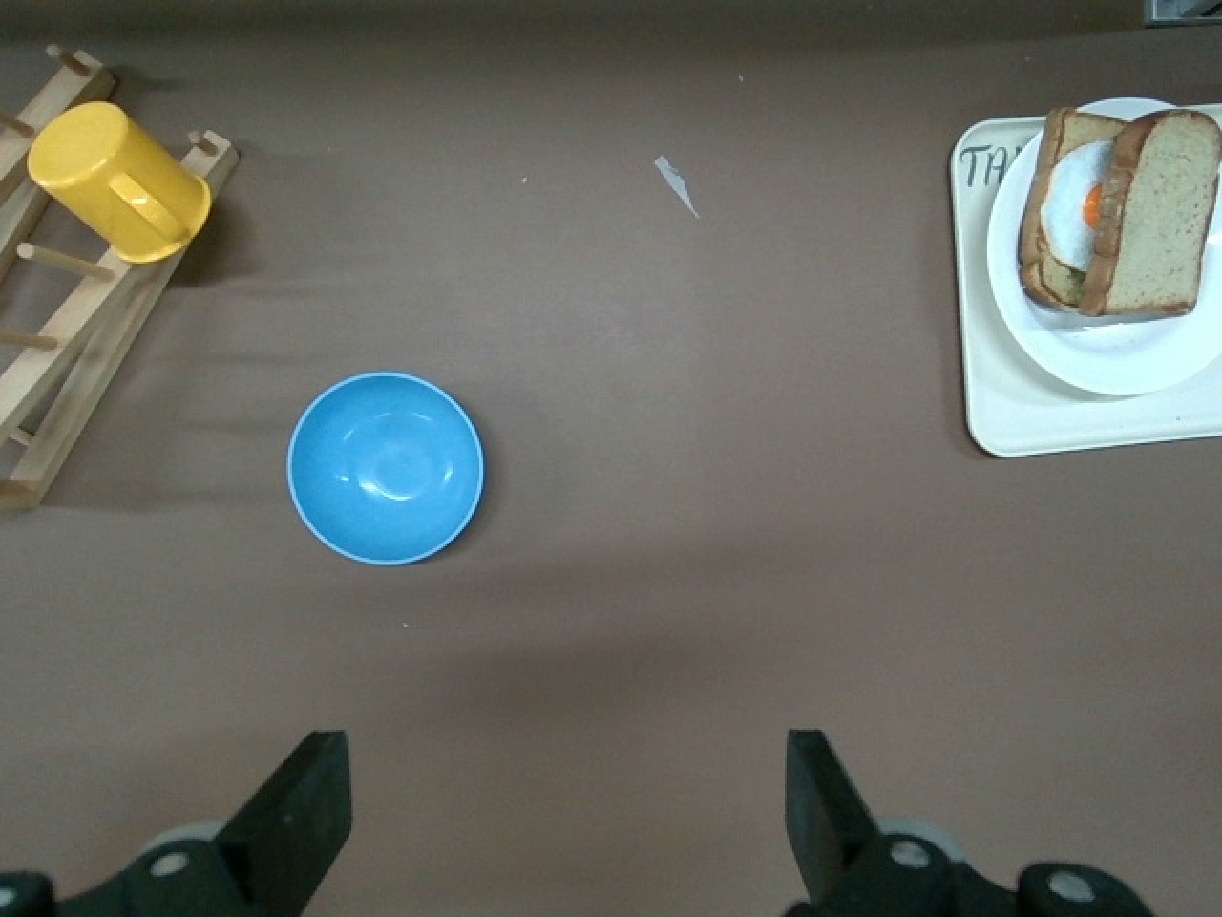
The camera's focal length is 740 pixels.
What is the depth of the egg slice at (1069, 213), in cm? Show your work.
Actual size ≈ 8.3 cm
Edge pixels: (1060, 260), (1084, 144)
Size in pixels = √((1084 - 1060)² + (260 - 144)²) = 118 px
Distance = focal length · actual size / size in pixels = 740 · 8.3 / 118 = 52.1 cm
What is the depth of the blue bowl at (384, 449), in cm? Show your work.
Actual size ≈ 13.8 cm
Edge pixels: (287, 469), (484, 469)
Size in pixels = 484 - 287 = 197 px
Distance = focal length · actual size / size in pixels = 740 · 13.8 / 197 = 51.8 cm
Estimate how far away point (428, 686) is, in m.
0.570
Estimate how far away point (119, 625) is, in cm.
55.1
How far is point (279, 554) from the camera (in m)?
0.557
